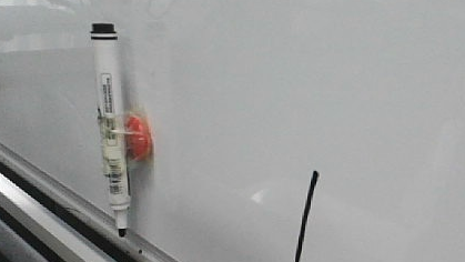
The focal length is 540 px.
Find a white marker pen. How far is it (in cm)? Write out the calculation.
Position in the image: (105, 42)
Endpoints: (103, 24), (122, 236)
Apparent size = √((122 − 103)² + (236 − 24)²) = 213 px
Physical size ≈ 13.8 cm
Depth = focal length × physical size / apparent size = 540 × 13.8 / 213 = 35.0 cm
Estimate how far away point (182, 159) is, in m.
0.341
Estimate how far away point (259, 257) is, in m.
0.309
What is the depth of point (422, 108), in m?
0.217
